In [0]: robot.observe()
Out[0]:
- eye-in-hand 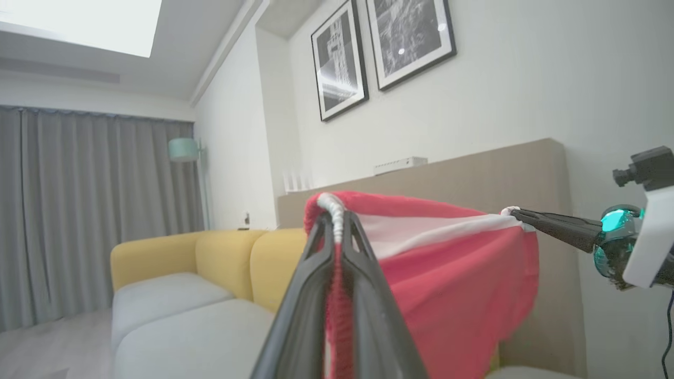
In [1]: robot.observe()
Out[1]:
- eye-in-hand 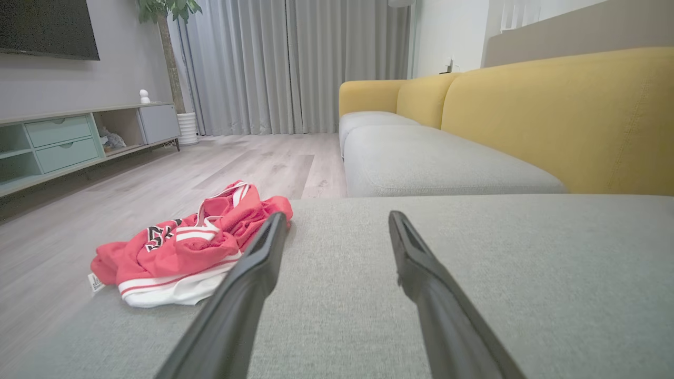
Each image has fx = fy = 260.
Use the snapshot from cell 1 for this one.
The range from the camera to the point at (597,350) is 0.2 m.
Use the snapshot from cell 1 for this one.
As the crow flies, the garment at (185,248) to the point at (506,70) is 1.3 m.
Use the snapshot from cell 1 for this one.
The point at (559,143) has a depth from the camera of 0.7 m.
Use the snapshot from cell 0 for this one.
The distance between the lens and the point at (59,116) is 2.5 m.
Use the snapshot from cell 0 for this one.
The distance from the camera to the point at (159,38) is 2.1 m.
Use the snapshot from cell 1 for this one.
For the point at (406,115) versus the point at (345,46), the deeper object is the point at (345,46).
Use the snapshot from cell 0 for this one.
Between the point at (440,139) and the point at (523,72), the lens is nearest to the point at (523,72).
